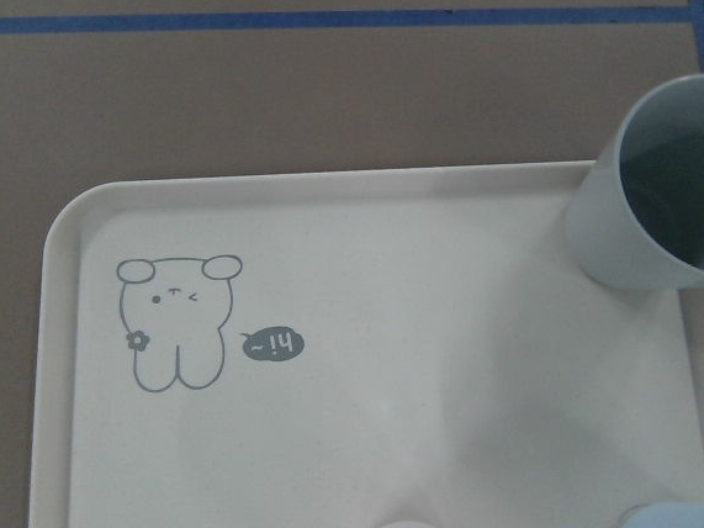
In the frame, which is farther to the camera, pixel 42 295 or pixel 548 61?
pixel 548 61

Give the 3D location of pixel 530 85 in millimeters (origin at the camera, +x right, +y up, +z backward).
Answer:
(92, 92, -293)

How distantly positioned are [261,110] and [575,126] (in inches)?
6.28

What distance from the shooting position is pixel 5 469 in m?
0.26

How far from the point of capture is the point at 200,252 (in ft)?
0.91

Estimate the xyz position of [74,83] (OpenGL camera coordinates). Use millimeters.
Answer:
(-144, 94, -299)

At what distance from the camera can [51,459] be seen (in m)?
0.26

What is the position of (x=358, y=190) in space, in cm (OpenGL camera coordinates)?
(0.3, 3.6, -27.9)

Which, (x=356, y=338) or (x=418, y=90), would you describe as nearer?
(x=356, y=338)

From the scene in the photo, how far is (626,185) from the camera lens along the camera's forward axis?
0.895 feet

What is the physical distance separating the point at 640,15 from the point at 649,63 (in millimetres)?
28

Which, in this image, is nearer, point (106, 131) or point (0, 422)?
point (0, 422)

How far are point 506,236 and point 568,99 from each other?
0.08 m

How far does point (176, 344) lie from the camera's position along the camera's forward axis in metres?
0.27

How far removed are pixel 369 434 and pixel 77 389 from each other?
136 mm

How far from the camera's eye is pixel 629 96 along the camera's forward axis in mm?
290

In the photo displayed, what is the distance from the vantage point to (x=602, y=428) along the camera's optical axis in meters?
0.26

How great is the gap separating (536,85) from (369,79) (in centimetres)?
8.7

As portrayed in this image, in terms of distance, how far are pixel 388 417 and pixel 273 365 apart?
58 mm

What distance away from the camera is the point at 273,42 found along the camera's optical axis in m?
0.30

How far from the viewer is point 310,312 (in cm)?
27.1
